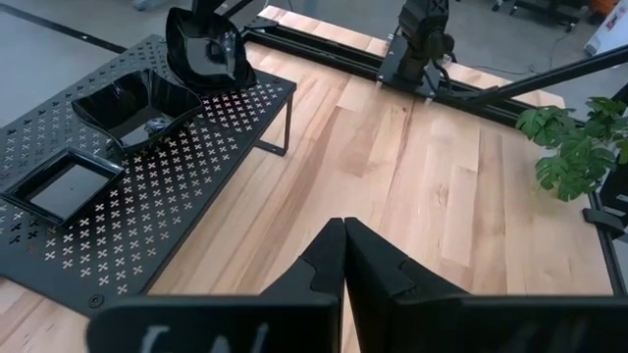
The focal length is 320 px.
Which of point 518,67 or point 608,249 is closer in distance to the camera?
point 608,249

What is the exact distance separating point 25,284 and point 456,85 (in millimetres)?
729

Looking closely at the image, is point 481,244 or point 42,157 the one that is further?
point 481,244

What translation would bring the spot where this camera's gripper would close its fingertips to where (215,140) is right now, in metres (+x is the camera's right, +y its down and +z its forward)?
(-0.115, -0.059, 0.219)

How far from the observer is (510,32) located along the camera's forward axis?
2.98 metres

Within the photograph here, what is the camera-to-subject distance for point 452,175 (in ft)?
1.76

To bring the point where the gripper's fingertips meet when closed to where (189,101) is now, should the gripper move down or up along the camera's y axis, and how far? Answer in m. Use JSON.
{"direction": "up", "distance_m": 0.097}

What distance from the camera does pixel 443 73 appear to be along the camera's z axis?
671mm

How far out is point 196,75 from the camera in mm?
342

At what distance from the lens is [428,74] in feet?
2.18

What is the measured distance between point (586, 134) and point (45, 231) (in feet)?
2.27

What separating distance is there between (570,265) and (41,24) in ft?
9.54

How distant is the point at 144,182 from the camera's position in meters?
0.28

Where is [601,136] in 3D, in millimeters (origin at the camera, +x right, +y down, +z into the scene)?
(453, -68, 499)

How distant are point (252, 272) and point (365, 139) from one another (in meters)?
0.30

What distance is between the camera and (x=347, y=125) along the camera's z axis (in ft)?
1.90

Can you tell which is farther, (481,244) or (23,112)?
(23,112)

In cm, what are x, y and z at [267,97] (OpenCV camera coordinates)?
(-5.9, -9.9, 38.3)

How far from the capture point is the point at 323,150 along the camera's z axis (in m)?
0.53

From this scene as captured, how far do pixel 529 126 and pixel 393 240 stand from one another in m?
0.32

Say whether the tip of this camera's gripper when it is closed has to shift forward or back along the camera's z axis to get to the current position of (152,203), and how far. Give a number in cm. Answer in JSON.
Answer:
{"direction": "forward", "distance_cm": 16.3}

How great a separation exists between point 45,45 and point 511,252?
8.520ft

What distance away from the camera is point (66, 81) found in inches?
69.20

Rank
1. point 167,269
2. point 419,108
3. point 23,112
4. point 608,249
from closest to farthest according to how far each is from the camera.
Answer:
point 167,269 → point 608,249 → point 419,108 → point 23,112

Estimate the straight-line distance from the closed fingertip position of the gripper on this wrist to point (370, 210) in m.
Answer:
0.37

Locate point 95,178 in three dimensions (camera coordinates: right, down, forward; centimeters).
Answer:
(-18.7, 0.0, 26.7)

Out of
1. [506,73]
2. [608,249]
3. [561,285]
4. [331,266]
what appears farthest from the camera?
[506,73]
